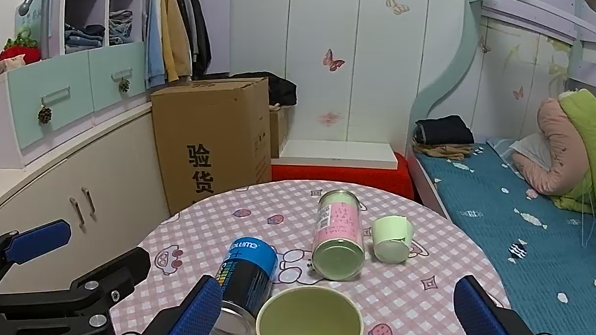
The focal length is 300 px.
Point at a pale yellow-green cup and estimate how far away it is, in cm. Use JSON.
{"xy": [392, 233], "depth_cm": 40.1}
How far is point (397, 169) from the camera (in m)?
1.561
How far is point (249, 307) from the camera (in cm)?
27.4
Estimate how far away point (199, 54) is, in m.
1.380
